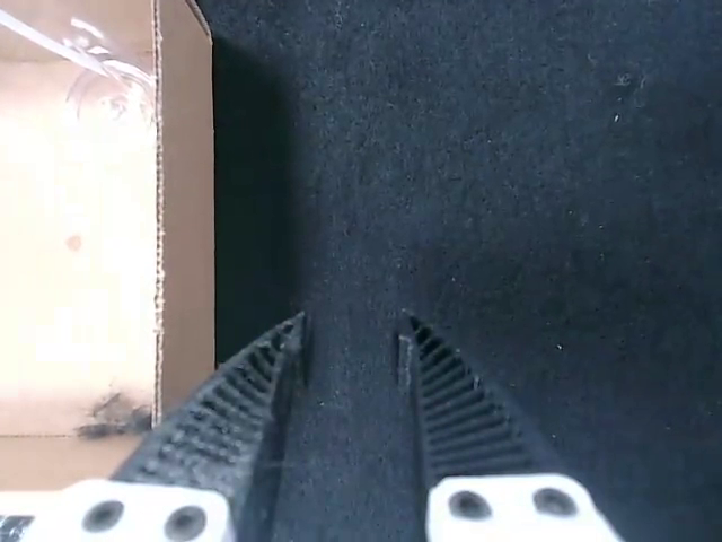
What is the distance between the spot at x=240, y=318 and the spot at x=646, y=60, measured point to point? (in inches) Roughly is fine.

7 inches

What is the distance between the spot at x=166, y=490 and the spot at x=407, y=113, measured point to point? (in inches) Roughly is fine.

6 inches

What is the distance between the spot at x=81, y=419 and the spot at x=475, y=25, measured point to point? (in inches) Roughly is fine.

8 inches

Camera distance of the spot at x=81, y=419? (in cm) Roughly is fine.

18 centimeters

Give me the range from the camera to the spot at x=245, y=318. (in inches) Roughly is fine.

7 inches

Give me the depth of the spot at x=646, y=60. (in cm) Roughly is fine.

18 centimeters

